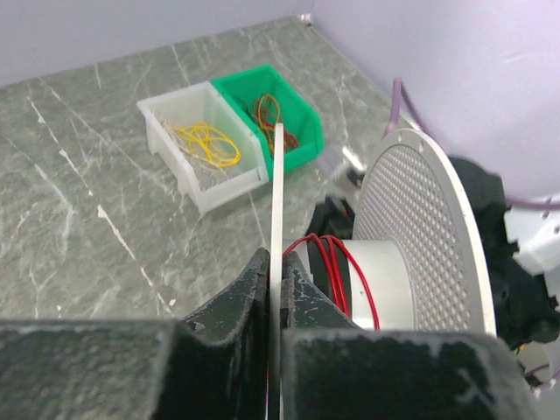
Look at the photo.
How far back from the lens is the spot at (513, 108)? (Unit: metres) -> Approximately 0.672 m
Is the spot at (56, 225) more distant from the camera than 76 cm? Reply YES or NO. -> NO
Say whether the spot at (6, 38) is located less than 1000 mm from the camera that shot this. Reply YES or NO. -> YES
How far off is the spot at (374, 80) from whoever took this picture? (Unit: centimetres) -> Approximately 88.2 cm
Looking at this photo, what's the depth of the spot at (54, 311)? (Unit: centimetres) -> Approximately 45.2 cm
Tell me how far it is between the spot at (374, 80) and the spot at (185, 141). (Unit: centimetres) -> Approximately 49.8 cm
